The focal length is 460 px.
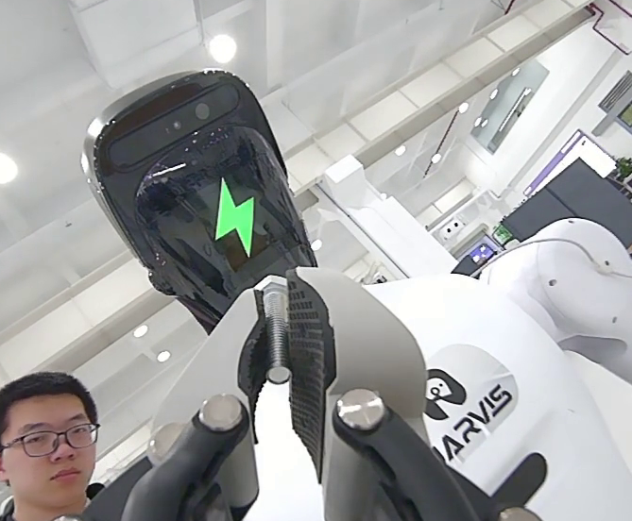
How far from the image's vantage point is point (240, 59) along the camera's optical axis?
3.88m

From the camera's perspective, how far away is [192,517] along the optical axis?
68 millimetres

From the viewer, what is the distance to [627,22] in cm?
545.6

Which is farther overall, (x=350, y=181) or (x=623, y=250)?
(x=350, y=181)

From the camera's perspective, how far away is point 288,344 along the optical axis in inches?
4.91

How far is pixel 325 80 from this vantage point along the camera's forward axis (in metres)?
4.58

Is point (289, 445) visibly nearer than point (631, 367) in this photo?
Yes

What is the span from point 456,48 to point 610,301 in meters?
5.89

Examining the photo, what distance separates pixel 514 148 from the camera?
5945mm

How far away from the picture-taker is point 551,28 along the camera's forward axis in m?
5.40

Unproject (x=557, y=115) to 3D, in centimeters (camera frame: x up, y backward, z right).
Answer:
(184.0, -586.6, 303.8)

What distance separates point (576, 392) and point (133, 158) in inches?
13.91

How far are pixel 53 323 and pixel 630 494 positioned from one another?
14.245 feet

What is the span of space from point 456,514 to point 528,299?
381 mm

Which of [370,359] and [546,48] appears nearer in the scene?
[370,359]

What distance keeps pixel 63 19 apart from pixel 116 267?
2.01 m

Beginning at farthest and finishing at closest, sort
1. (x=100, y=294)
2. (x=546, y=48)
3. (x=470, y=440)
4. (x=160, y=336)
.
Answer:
(x=546, y=48) > (x=160, y=336) > (x=100, y=294) > (x=470, y=440)

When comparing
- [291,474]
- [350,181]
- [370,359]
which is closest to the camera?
[370,359]

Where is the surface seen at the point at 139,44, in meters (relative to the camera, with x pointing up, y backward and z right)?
(1.450, -3.176, -1.227)

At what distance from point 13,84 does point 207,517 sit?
11.731ft

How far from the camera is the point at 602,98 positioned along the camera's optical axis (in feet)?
18.90

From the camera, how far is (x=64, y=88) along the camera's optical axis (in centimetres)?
306.2

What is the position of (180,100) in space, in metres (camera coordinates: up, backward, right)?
(0.116, -0.343, -0.103)
